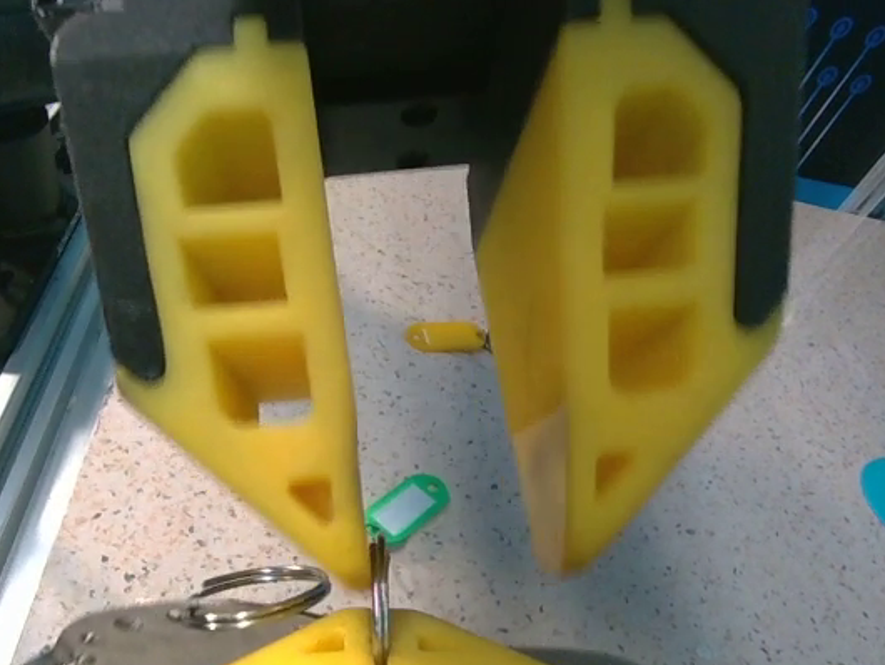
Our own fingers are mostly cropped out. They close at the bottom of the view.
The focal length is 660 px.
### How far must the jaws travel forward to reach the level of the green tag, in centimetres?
18.6 centimetres

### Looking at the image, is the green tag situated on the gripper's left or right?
right

